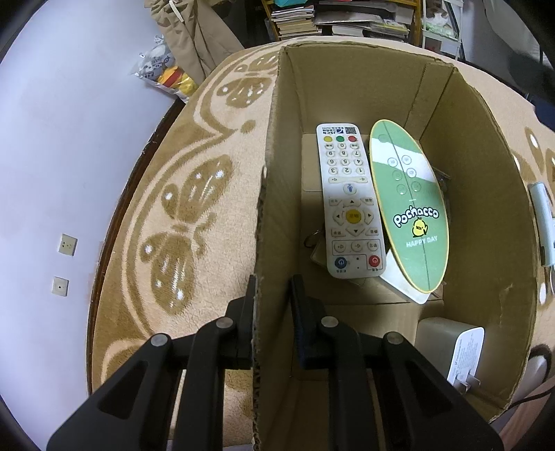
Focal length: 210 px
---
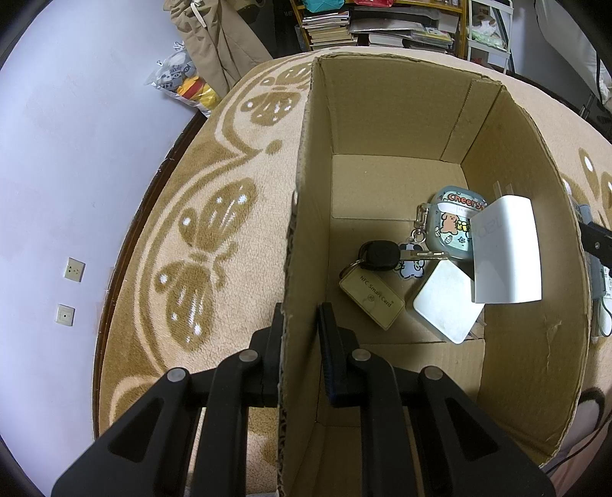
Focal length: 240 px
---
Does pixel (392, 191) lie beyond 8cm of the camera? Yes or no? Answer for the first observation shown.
Yes.
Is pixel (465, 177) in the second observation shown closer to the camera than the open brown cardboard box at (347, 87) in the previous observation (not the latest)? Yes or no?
No.
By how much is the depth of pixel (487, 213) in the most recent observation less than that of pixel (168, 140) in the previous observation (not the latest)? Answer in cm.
20.4
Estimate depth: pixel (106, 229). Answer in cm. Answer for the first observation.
82.9
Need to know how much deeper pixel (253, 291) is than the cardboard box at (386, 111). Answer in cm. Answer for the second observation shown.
5.5
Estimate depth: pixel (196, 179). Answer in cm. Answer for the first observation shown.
25.6
